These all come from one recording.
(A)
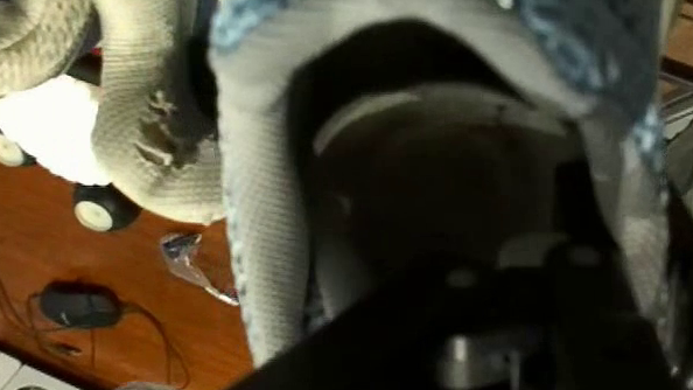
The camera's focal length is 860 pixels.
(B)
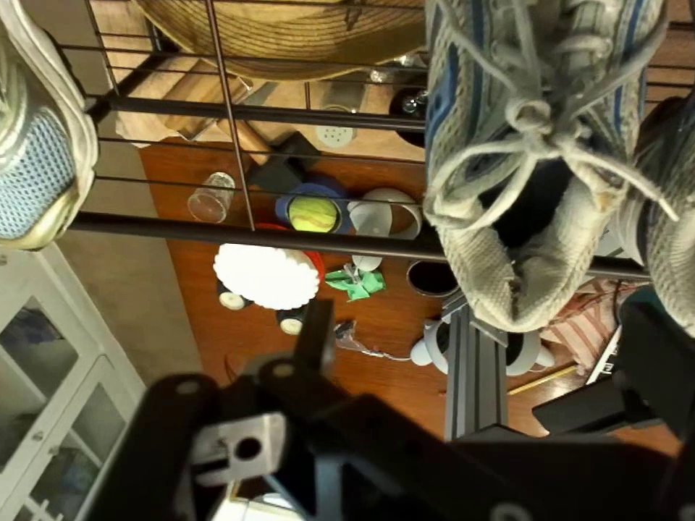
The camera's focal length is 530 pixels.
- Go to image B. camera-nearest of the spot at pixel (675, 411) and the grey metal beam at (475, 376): The spot at pixel (675, 411).
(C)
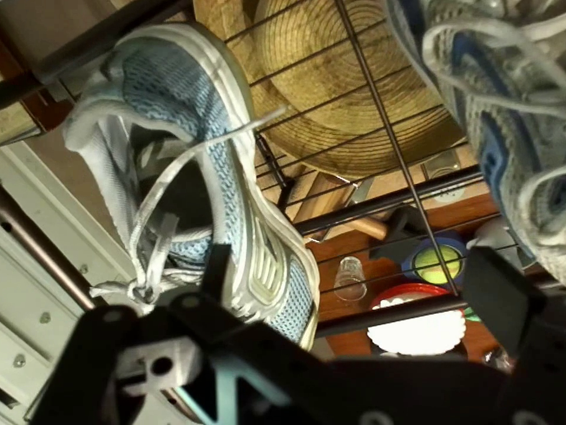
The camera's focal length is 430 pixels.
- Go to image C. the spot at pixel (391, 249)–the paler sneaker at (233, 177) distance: 49.8 cm.
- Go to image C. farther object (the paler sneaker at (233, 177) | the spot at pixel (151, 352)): The paler sneaker at (233, 177).
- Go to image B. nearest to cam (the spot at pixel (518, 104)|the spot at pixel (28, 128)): The spot at pixel (518, 104).
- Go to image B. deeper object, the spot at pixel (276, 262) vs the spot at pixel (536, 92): The spot at pixel (276, 262).
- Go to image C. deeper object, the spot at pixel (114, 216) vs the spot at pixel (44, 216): The spot at pixel (44, 216).
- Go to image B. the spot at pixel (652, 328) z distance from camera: 13.7 cm.
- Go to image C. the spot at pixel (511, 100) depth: 17.6 cm.
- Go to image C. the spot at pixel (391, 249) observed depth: 67.8 cm.
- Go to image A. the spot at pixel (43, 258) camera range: 106.4 cm.
